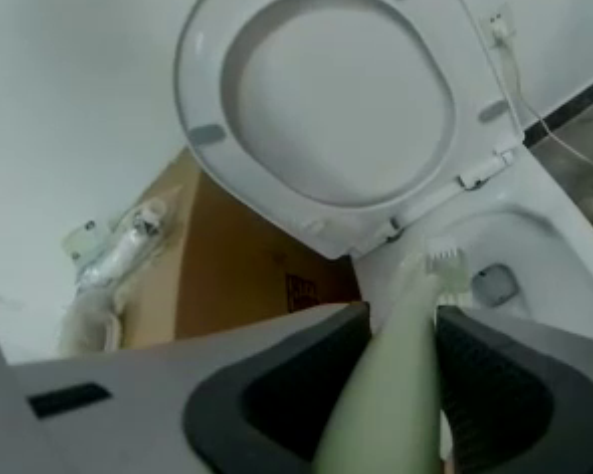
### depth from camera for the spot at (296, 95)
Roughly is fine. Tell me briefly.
The spot at (296, 95) sits about 32 cm away.

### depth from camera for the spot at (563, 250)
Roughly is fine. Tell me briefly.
The spot at (563, 250) sits about 32 cm away.

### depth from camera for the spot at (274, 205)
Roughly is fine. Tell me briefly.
The spot at (274, 205) sits about 42 cm away.

